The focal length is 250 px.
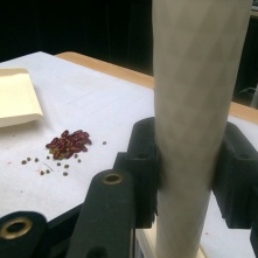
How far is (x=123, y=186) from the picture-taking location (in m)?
0.068

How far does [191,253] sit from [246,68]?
1.778m

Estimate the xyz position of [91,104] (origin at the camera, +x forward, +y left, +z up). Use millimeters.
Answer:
(490, 68, 46)

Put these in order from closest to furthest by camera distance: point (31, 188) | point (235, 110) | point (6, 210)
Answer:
point (6, 210)
point (31, 188)
point (235, 110)

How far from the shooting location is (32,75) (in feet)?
1.935

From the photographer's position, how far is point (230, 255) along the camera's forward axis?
0.809 ft

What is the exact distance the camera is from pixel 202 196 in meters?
0.091

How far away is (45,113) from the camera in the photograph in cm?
46.1

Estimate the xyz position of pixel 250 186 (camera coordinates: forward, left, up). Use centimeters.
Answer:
(7.3, -3.7, -1.7)

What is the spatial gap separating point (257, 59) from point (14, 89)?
1.541 metres

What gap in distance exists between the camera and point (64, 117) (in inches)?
17.82

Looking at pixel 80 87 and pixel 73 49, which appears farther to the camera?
pixel 73 49

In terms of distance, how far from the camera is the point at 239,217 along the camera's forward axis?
0.076 meters

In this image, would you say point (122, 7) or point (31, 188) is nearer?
point (31, 188)

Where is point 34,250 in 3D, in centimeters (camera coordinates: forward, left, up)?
(5.4, 1.9, -2.5)

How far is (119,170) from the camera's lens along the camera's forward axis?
0.075 metres

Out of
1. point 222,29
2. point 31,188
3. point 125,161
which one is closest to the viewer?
point 222,29

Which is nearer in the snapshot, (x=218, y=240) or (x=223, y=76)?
(x=223, y=76)

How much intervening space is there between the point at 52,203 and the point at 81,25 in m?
1.591

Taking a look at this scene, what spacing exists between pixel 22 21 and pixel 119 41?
0.596 m

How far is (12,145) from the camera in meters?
0.388

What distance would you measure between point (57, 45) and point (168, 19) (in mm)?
1671

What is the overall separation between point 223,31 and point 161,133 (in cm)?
3.6
